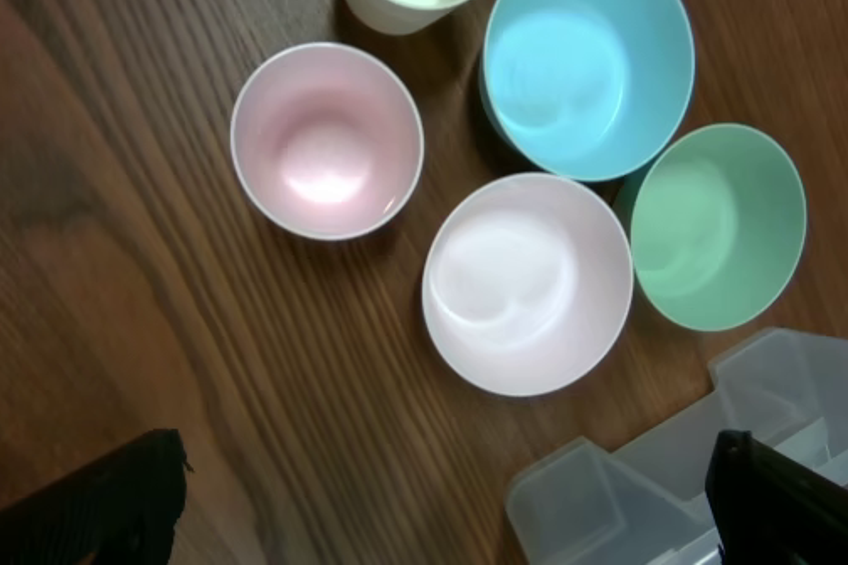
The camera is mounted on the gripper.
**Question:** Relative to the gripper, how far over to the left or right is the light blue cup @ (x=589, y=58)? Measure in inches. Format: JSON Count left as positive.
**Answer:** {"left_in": -3.3}

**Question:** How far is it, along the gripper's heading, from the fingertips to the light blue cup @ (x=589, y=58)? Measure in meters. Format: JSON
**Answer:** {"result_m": 0.274}

